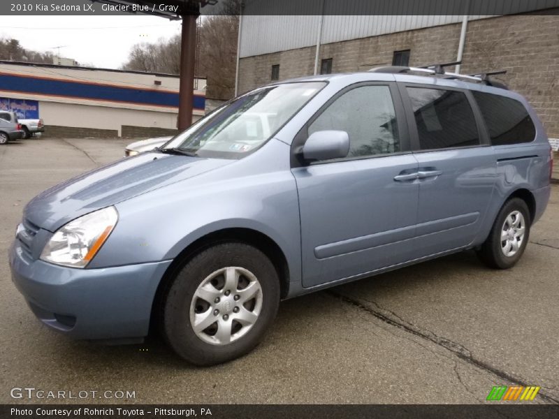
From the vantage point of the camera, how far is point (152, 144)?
7.50 m

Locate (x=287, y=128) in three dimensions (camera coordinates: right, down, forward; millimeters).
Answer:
(52, -523, 2762)

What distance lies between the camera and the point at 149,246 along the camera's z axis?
85.1 inches

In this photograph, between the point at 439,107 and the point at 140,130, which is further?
the point at 140,130

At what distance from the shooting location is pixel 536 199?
438 cm

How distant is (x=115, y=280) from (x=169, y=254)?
0.93ft

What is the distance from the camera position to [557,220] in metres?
6.91

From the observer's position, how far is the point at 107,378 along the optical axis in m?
2.34

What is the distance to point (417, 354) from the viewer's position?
105 inches

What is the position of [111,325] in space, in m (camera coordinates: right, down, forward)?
(-0.85, 0.58, 2.17)

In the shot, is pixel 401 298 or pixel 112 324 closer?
pixel 112 324

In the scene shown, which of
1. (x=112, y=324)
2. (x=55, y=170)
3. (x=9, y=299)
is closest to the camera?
(x=112, y=324)

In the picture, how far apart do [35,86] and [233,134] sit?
3225 centimetres

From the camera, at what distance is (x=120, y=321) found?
2.18 metres

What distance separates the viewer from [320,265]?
280 centimetres

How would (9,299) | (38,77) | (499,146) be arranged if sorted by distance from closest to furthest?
(9,299)
(499,146)
(38,77)

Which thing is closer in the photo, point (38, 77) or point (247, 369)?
point (247, 369)

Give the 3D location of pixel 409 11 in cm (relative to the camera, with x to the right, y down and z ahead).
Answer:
(435, -665, 1443)

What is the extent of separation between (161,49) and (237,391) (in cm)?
7004

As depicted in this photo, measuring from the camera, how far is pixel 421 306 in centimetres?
339

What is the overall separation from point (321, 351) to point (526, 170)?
9.53ft

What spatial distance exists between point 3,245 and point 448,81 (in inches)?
190

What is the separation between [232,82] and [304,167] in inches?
1786
